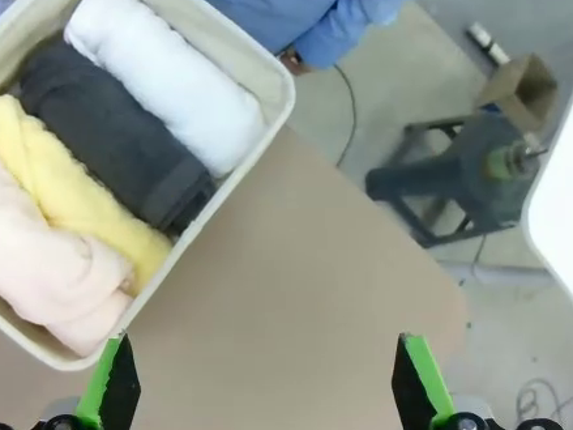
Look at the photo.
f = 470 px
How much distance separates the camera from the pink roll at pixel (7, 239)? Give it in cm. 29.2 cm
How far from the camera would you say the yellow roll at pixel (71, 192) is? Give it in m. 0.359 m
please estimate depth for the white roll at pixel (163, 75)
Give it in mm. 383 mm
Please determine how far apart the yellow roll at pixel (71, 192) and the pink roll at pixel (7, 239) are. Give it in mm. 79 mm
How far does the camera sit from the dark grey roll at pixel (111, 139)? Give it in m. 0.369 m
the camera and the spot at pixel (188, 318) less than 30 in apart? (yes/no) yes
